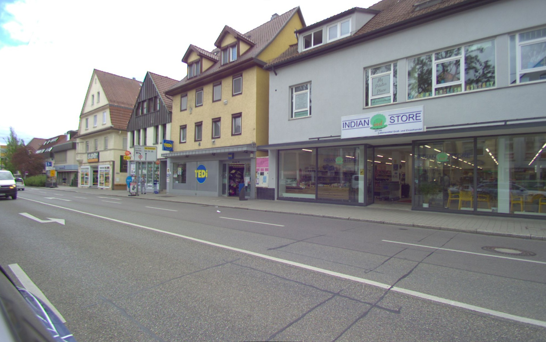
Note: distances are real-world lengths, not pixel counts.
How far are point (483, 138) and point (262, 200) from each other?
11.5 metres

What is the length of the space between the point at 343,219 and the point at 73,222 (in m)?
9.15

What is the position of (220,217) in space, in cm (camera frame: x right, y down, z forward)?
(-177, 170, 1048)

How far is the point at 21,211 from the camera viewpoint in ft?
40.3

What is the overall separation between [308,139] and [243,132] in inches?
208

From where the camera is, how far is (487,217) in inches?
398

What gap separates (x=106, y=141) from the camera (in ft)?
116

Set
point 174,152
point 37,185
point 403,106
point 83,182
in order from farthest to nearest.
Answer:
1. point 37,185
2. point 83,182
3. point 174,152
4. point 403,106

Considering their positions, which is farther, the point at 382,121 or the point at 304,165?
the point at 304,165

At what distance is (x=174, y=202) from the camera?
59.6 ft

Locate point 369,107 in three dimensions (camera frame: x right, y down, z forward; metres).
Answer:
(4.77, -2.85, 13.43)

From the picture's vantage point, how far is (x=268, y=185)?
17.4 meters

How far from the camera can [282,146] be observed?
604 inches

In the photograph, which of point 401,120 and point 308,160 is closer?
point 401,120

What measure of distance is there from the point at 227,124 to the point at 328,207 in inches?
400

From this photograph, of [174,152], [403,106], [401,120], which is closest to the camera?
[401,120]

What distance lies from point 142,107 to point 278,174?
62.9 feet

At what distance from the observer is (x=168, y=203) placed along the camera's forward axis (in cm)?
1815

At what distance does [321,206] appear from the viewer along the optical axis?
45.4 feet

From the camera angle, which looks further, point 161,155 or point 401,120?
point 161,155

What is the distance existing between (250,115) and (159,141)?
1176cm

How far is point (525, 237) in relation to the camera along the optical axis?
7.23 m

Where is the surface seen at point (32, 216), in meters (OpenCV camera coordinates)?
(-8.88, 1.70, 10.66)
